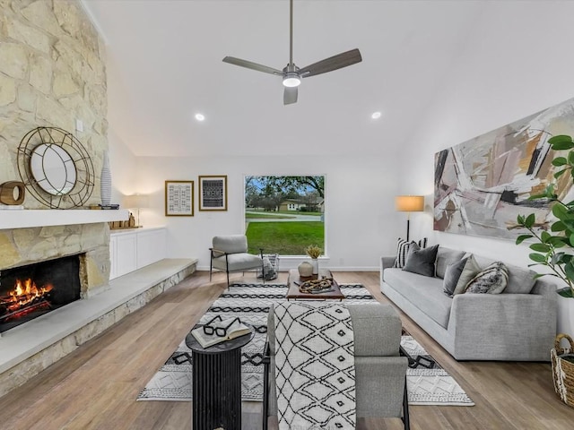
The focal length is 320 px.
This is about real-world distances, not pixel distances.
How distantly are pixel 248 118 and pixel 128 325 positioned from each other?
3844 mm

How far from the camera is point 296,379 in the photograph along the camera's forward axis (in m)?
1.63

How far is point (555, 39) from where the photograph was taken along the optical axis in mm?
2889

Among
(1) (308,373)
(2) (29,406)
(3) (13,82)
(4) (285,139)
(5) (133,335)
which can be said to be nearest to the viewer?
(1) (308,373)

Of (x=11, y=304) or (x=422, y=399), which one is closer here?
(x=422, y=399)

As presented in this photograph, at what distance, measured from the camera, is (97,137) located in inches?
161

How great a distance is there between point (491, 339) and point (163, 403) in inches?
107

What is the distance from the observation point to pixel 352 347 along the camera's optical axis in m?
1.63

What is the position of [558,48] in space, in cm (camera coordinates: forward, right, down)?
(286, 242, -148)

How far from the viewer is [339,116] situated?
5.71m

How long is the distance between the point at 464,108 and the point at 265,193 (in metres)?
4.01

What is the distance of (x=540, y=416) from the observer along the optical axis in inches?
83.0

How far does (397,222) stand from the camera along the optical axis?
673 centimetres

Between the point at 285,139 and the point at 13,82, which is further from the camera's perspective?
the point at 285,139

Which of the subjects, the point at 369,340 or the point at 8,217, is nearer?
the point at 369,340

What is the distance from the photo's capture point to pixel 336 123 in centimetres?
589

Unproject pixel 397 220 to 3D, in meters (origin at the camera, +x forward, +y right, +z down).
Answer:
(6.72, 2.32, 0.12)

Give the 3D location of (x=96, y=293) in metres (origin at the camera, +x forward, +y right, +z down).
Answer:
(3.97, -2.36, 0.97)

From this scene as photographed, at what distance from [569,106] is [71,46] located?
16.2ft

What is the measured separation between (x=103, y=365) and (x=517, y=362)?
3.60 m

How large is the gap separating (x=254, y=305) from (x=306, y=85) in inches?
135

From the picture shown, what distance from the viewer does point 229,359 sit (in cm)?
183

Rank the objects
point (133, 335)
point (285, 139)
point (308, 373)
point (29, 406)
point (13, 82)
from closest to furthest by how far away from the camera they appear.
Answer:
point (308, 373) → point (29, 406) → point (13, 82) → point (133, 335) → point (285, 139)
